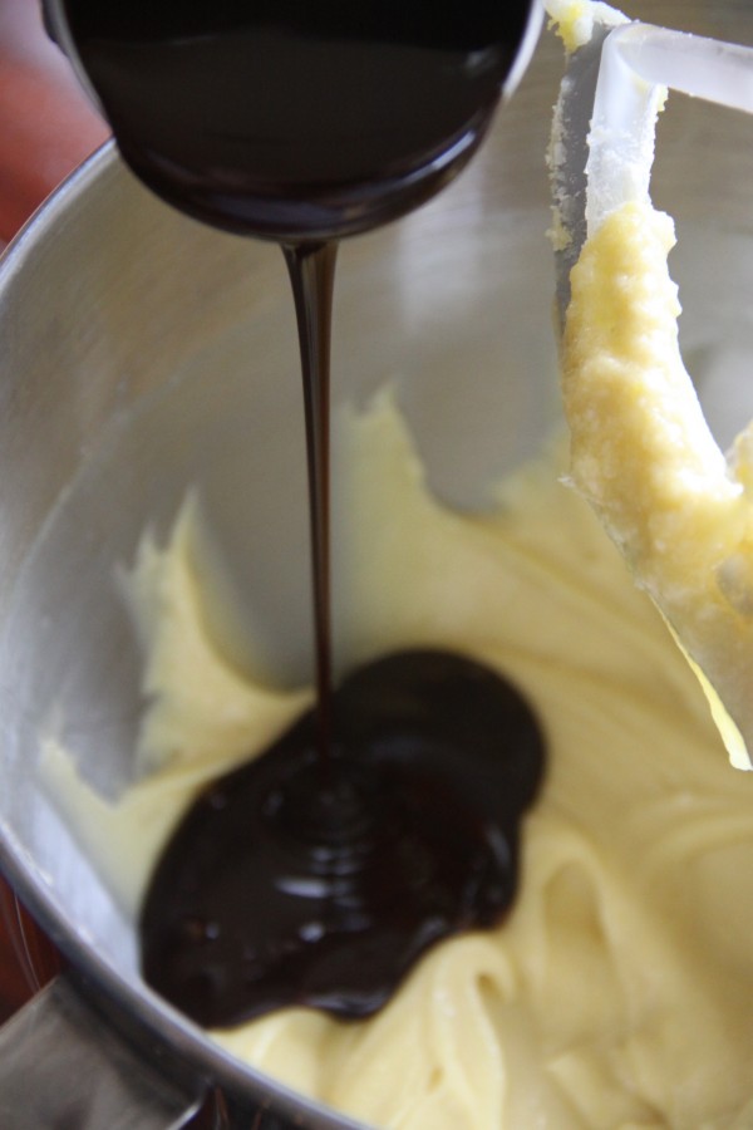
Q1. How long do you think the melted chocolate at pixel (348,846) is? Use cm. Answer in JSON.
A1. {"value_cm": 11.0}

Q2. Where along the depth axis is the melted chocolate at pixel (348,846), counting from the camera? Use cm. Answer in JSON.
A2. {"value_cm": 45.9}

